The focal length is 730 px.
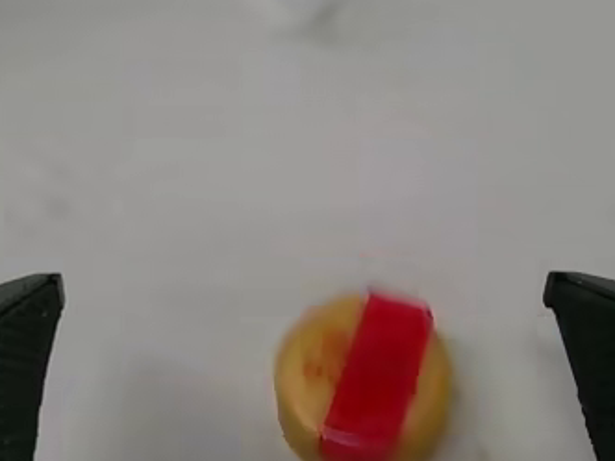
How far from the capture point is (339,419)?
12.2cm

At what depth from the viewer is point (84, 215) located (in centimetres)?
15.9

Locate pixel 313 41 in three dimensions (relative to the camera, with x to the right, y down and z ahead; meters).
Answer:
(0.002, -0.051, 0.196)

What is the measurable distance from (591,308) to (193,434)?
0.070 metres

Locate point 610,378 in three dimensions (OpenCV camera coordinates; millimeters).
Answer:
(36, 18, 91)

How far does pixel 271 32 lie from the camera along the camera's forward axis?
0.651 feet

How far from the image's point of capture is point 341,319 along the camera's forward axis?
0.133 meters

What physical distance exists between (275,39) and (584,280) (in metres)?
0.122

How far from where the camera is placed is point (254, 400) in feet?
0.441

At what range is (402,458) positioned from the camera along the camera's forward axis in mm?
124

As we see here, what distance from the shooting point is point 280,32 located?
0.651 feet

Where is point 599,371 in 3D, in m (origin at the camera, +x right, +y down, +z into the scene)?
(0.036, 0.017, 0.094)

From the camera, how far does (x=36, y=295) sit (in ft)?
0.290

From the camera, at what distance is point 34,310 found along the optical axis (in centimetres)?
8.7
